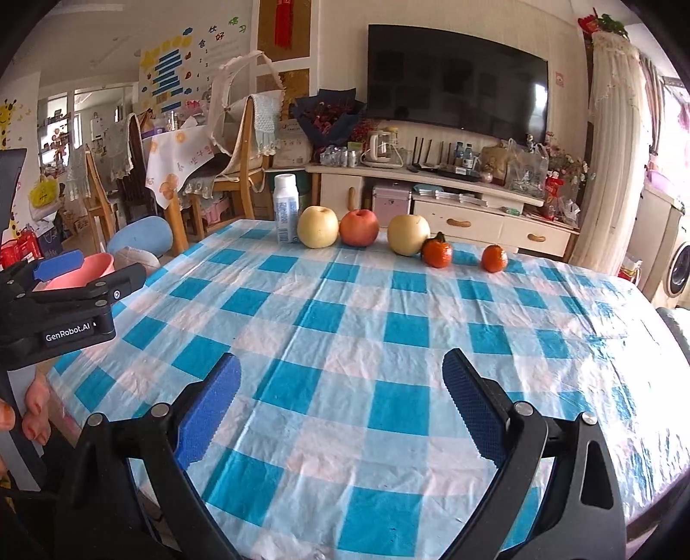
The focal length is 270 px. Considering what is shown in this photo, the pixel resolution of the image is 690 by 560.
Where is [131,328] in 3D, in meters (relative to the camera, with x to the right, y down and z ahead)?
(-0.296, 0.068, 0.284)

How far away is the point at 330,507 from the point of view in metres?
0.142

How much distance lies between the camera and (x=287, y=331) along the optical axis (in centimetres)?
30.9

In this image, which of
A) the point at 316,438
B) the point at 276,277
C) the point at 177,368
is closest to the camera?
the point at 316,438

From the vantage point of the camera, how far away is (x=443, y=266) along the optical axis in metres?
0.443

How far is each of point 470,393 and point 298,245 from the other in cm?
46.2

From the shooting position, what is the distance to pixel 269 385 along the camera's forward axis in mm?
241

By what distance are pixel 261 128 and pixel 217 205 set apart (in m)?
0.777

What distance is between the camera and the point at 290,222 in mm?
497

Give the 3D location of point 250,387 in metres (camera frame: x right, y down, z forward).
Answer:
(-0.089, 0.105, 0.236)

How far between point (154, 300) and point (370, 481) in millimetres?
389

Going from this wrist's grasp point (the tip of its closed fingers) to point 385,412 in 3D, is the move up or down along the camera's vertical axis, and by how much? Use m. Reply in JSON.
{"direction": "down", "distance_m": 0.083}

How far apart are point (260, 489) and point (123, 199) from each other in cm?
194.3

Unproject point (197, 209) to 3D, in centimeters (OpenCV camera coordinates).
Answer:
(-92.9, -46.8, 149.2)

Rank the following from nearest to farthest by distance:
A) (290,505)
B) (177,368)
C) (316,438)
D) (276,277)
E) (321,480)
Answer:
(290,505) < (321,480) < (316,438) < (177,368) < (276,277)

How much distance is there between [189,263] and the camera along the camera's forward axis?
442 millimetres

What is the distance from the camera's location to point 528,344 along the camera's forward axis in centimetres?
27.9

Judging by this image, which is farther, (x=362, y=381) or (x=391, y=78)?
(x=391, y=78)

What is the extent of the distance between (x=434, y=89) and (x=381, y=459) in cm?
178.2

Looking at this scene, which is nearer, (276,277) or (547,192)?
(276,277)

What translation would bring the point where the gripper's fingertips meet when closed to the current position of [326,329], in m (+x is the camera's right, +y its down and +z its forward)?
(-0.019, 0.021, 0.184)

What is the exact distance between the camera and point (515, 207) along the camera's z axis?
1.287 m

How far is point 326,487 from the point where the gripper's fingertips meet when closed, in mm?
125

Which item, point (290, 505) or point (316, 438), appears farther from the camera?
point (316, 438)

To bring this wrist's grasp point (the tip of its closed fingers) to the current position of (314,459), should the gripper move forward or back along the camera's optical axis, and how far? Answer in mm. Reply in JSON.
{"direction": "forward", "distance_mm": 48}

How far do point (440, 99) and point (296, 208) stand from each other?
1.432 metres

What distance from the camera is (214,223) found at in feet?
5.830
